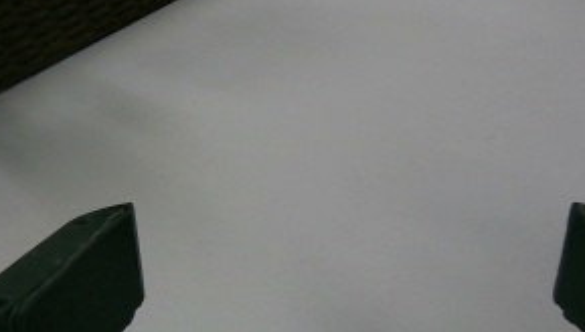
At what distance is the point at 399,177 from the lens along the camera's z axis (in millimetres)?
206

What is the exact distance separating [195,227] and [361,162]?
8.8cm

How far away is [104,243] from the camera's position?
76 mm

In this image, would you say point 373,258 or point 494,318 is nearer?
point 494,318

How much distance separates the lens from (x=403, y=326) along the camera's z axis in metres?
0.150

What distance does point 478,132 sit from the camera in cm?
21.7

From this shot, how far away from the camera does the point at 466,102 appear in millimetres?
239

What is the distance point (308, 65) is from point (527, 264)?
0.665 feet

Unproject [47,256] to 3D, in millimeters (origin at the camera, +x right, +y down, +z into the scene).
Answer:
(-38, 14, 69)

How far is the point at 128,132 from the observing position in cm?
29.8

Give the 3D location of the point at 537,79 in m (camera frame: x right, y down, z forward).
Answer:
(0.135, -0.047, 0.239)

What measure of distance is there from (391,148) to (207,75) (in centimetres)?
17.2

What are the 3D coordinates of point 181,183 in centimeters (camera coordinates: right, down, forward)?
(-6.0, 1.0, 24.2)

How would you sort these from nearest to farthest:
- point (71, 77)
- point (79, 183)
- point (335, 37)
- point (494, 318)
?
point (494, 318), point (79, 183), point (335, 37), point (71, 77)

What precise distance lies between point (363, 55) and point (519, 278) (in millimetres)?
194

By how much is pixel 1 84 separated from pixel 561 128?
442mm

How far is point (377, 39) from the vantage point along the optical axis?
319 millimetres

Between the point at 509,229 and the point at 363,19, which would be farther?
the point at 363,19

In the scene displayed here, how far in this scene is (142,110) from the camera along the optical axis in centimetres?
31.9

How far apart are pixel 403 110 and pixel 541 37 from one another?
10.8 cm

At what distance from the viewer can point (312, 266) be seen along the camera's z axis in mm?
179

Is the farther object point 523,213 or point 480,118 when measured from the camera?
point 480,118

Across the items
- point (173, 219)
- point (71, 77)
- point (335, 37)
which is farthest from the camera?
point (71, 77)
